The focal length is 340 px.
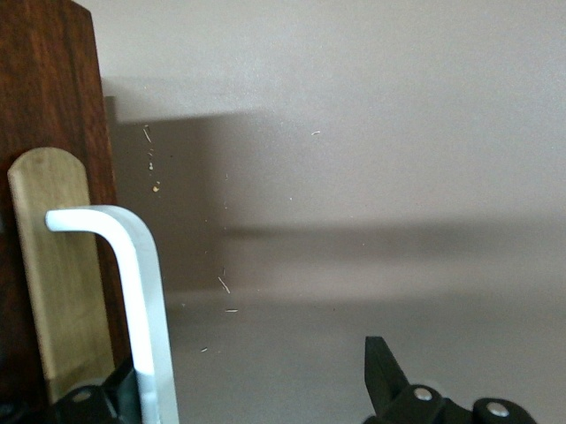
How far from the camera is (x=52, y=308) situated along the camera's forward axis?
0.400ft

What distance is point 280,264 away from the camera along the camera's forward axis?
293 millimetres

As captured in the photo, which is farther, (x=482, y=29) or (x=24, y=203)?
(x=482, y=29)

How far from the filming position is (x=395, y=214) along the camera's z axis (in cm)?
27.3

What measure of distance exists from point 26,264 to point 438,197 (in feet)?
0.85

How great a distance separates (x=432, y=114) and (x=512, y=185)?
0.267 feet

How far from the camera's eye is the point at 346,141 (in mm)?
268

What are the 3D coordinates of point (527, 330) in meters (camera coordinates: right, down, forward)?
(0.196, 0.093, 0.275)

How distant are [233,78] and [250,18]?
0.151 ft

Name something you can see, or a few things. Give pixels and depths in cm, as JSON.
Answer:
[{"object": "white handle", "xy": [142, 309], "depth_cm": 11.4}]

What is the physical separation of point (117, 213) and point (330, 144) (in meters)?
0.19

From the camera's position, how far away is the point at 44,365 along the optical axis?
4.65 inches

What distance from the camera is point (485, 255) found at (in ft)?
0.88

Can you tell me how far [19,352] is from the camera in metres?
0.12

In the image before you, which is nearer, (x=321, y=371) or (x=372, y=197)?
(x=372, y=197)

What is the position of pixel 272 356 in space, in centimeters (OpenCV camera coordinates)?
(-1.2, 12.7, 30.9)

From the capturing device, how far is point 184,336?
31.7 cm

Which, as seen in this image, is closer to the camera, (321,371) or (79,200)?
(79,200)
